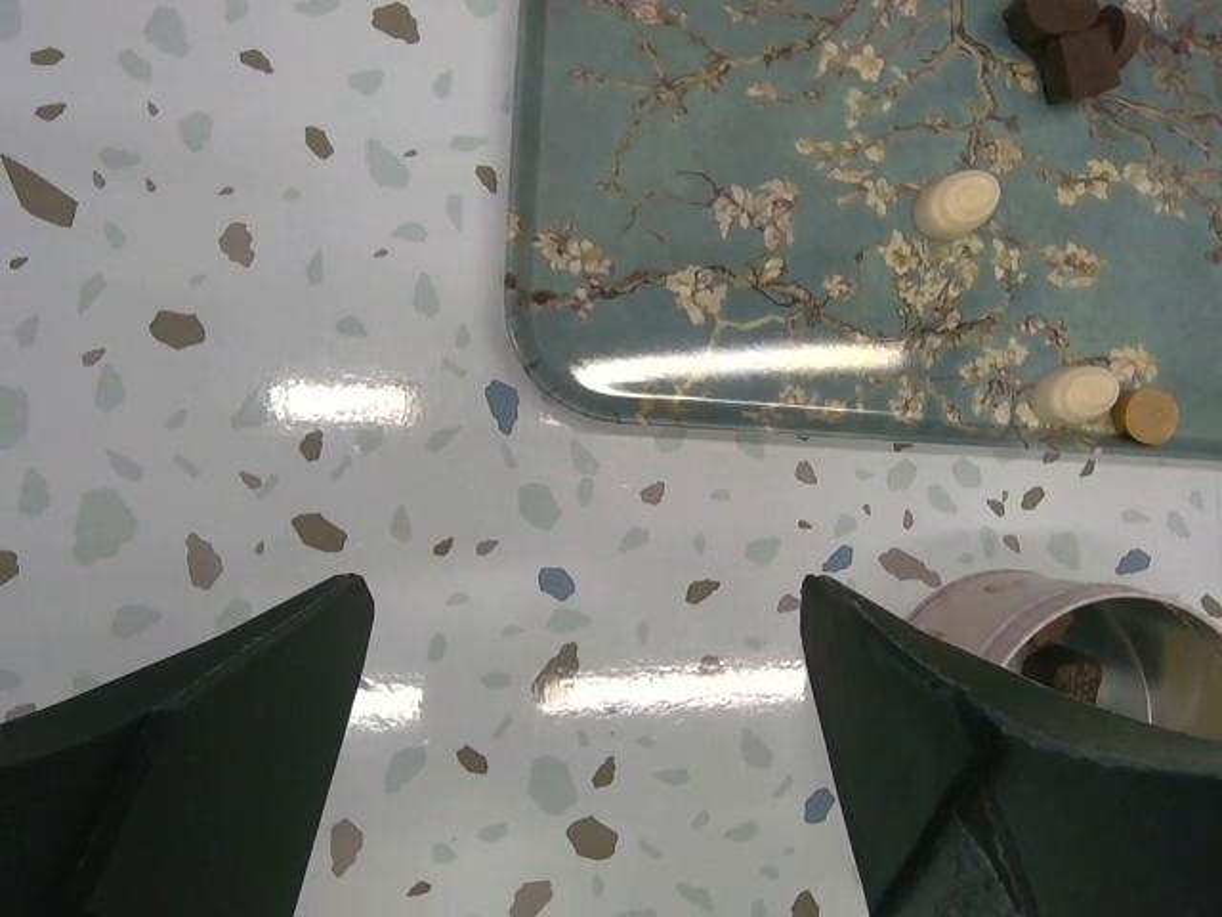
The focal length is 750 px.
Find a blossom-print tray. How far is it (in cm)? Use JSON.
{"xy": [722, 266], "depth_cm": 30.7}
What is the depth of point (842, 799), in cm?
12.2
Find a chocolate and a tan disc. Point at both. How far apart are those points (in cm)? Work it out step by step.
Chocolate: at (1079, 67), depth ≈ 31.9 cm
Tan disc: at (1148, 411), depth ≈ 32.4 cm
Offset in the image plane ≈ 15.2 cm
Depth offset = 32.4 - 31.9 = 0.5 cm
Total distance = √(offset in the image plane² + depth offset²) = √(15.2² + 0.5²) = 15.2 cm
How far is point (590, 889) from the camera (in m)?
0.293
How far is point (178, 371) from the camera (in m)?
0.274
